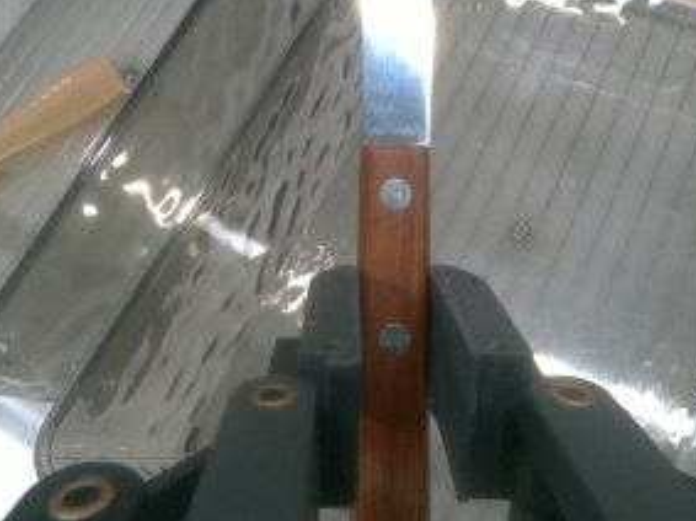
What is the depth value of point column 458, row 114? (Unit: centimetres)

It's about 21.8 cm away.

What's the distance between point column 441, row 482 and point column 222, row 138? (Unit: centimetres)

My estimate is 14.0 cm.

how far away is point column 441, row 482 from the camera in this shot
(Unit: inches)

It's about 6.8 in away.

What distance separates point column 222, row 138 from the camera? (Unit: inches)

Approximately 7.5 in.

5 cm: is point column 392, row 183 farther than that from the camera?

yep

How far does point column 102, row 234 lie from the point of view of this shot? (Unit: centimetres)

Depth: 15.2 cm.

